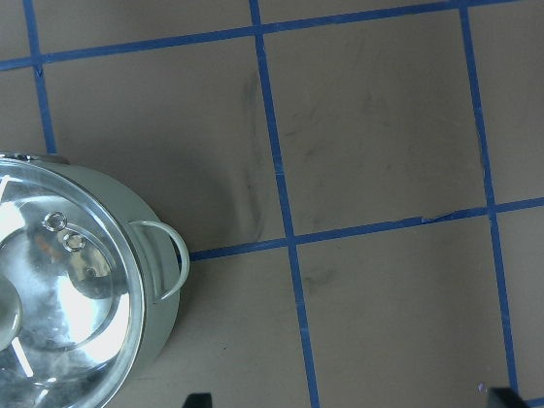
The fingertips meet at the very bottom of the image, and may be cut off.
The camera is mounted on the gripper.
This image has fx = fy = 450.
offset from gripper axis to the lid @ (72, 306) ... 23.7cm to the left and 3.4cm down
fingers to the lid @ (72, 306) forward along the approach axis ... 25.6cm
